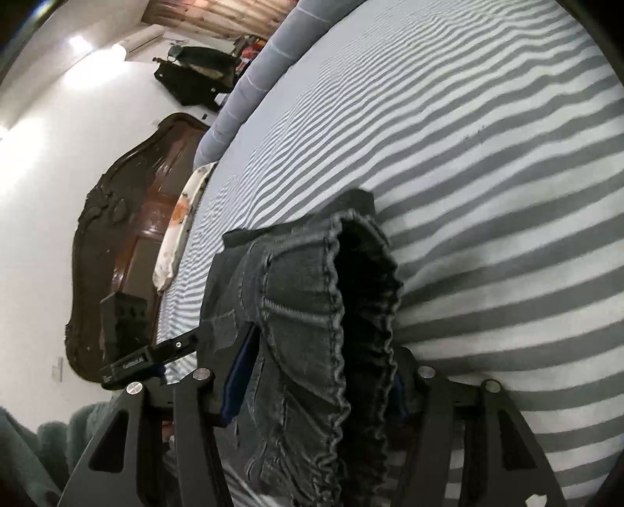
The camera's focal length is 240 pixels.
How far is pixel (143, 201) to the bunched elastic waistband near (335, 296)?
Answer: 167.7 centimeters
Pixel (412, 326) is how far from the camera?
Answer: 8.8 centimeters
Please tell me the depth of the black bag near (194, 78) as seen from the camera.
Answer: 155.1 centimeters
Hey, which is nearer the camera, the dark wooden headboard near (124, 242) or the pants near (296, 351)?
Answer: The pants
